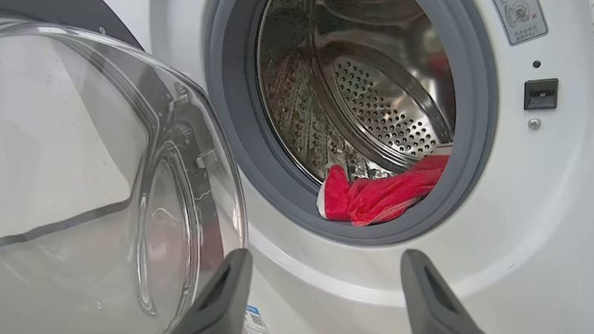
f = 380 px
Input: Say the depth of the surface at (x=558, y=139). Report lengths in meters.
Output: Approximately 0.290 meters.
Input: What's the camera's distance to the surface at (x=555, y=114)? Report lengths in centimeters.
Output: 28.6 centimeters.
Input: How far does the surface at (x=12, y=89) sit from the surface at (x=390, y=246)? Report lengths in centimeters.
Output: I get 37.7 centimeters.
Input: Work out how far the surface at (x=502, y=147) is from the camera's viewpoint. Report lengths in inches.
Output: Close to 12.6 inches.
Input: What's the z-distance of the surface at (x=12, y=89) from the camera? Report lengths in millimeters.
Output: Its depth is about 261 millimeters.
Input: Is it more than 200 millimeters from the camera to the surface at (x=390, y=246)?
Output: yep
